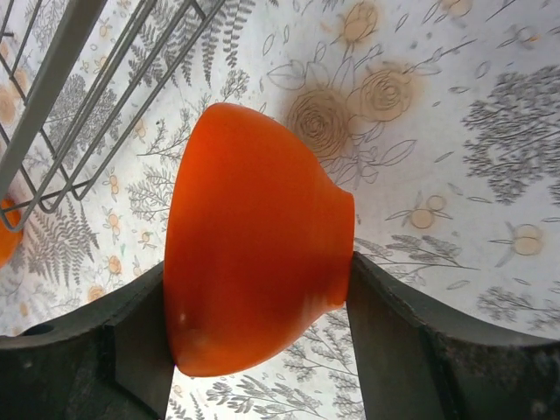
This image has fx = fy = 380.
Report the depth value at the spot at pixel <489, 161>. About 0.179 metres
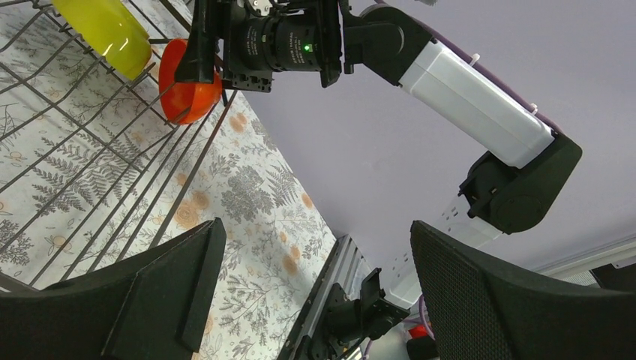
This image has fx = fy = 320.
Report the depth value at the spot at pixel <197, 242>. About 0.116 metres
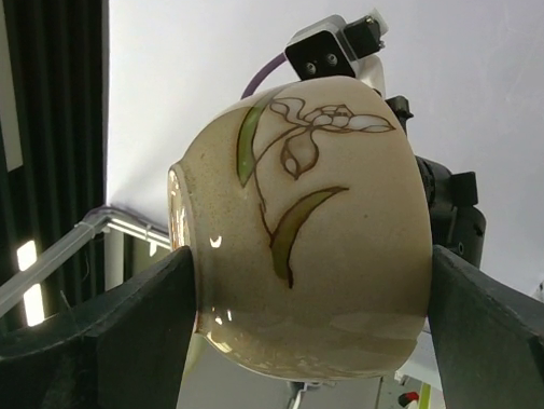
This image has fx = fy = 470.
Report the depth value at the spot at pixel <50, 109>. About 2.654 metres
